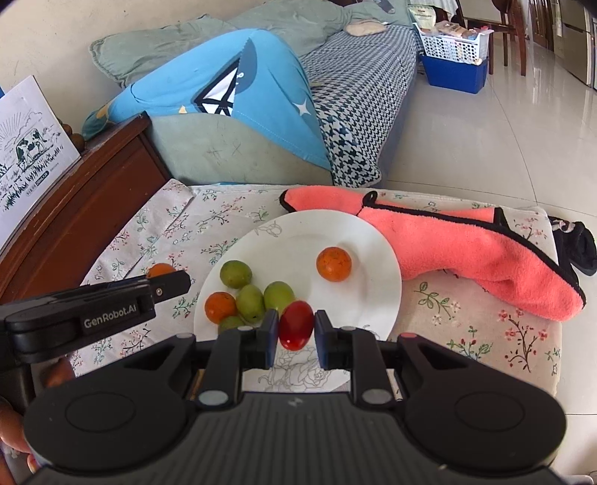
What is the distance between the camera and the round white ceramic plate seen at x=350, y=238 (cm)? Round it. Answer: roughly 27cm
What is the distance between the camera and the glossy red cherry tomato seen at x=296, y=325 (cm)? Round it. Answer: roughly 13cm
What is the distance between the camera and point x=306, y=224 (cm)? Round it. Answer: roughly 30cm
What is the distance between the camera and point x=332, y=359 (cm)? Round it. Answer: roughly 9cm
What is the distance between the camera and point x=363, y=70 (cm)? Round it. Answer: roughly 62cm
What is the distance between the camera and point x=150, y=260 (cm)? Round it. Answer: roughly 39cm
